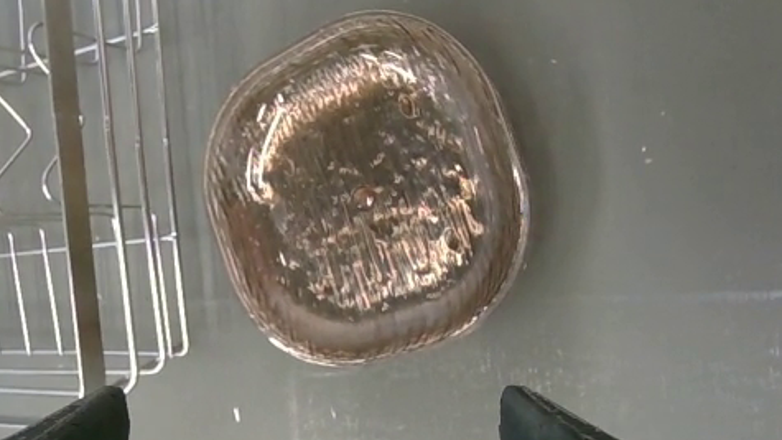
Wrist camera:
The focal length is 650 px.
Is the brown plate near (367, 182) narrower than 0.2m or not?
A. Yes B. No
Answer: A
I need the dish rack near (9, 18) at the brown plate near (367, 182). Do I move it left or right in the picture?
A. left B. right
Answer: B
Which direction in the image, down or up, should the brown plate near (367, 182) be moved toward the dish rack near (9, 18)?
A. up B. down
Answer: A
